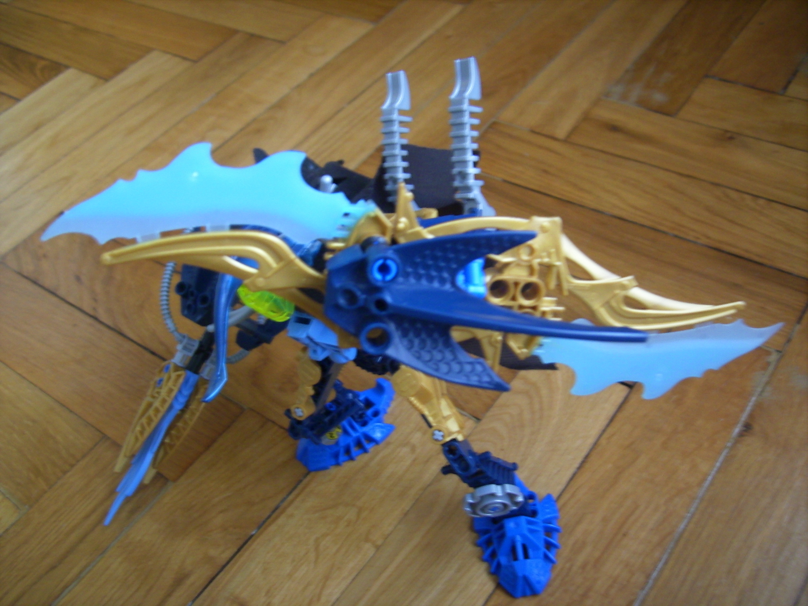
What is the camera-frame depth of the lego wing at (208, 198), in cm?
17.4
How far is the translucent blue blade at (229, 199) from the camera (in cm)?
17.4
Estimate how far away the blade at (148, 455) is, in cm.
34.3
